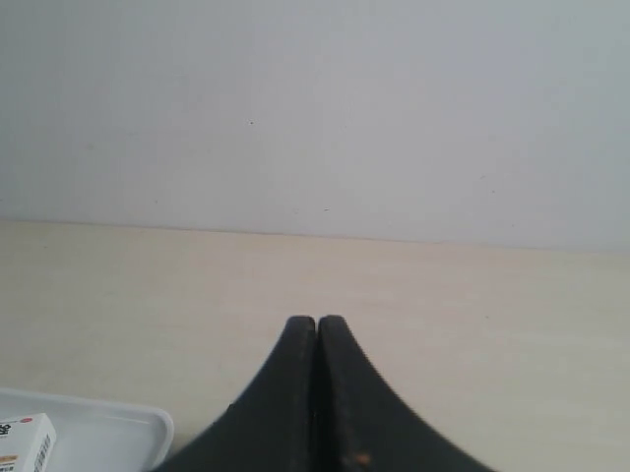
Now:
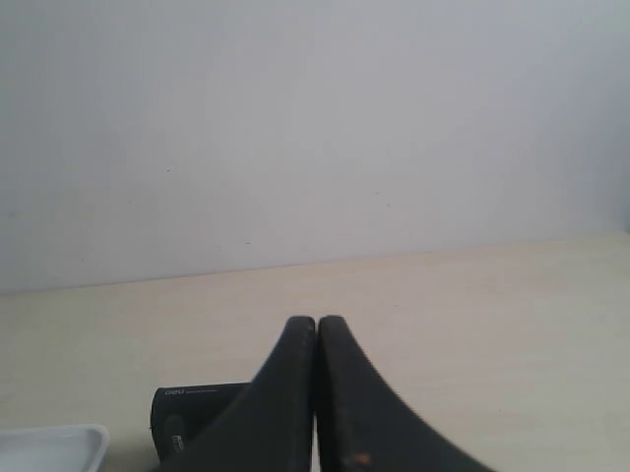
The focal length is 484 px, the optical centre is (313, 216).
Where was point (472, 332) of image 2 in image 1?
[578, 371]
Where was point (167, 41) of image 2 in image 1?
out of view
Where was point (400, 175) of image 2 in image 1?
[515, 161]
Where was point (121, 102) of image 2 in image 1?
[209, 43]
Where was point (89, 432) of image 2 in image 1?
[155, 415]
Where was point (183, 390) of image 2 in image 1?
hidden
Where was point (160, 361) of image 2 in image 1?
[229, 338]
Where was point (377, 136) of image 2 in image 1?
[498, 113]
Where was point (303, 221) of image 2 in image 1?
[392, 196]
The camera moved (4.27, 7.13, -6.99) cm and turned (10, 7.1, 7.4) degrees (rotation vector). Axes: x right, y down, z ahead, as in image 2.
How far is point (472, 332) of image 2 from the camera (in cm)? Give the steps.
In image 1: (578, 371)
Lens distortion: small
With the camera's turn undone = (578, 371) rotated by (-10, -7.1, -7.4) degrees = (542, 424)
Disparity in y = 424 − 332 = 92 px
Pixels from centre = 424 − 216 = 208 px
Depth = (focal length × move down − pixels from centre × move ahead) ÷ disparity = (484 × 7.13 − 208 × (-6.99)) ÷ 92 = (3450.92 − (-1453.92)) ÷ 92 = 4904.84 ÷ 92 = 53.3 cm
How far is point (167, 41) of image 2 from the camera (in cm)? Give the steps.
In image 1: out of view, so can't triangulate
Depth ≈ 63.3 cm
